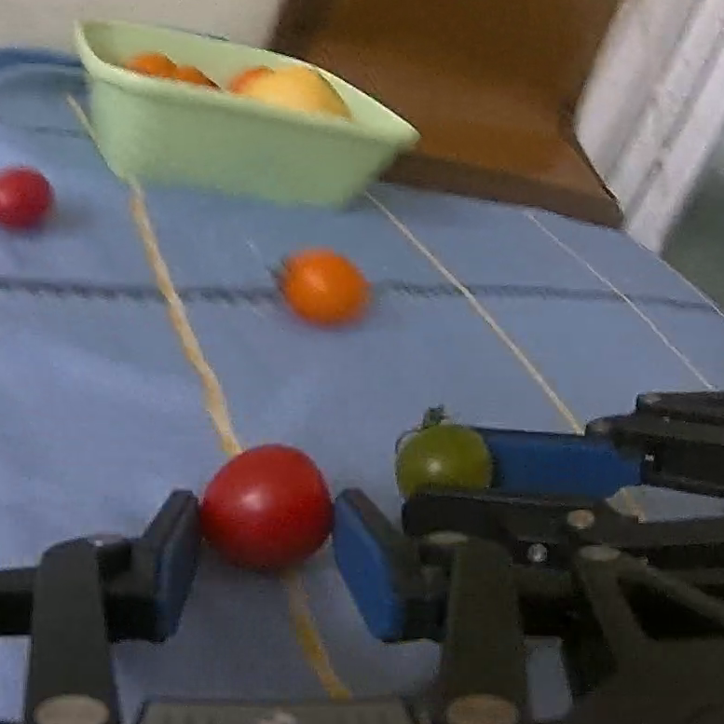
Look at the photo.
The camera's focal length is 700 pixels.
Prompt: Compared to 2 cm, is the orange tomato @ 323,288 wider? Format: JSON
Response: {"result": true}

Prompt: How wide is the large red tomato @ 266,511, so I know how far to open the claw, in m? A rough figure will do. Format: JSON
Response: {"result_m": 0.03}

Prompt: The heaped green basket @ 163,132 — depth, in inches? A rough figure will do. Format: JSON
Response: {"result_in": 12}

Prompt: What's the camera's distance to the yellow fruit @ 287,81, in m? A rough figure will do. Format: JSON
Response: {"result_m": 0.34}

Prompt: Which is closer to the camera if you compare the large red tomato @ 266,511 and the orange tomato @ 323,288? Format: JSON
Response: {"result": "large red tomato"}

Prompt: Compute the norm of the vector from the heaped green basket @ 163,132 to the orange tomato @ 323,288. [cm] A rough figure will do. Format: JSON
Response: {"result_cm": 11}

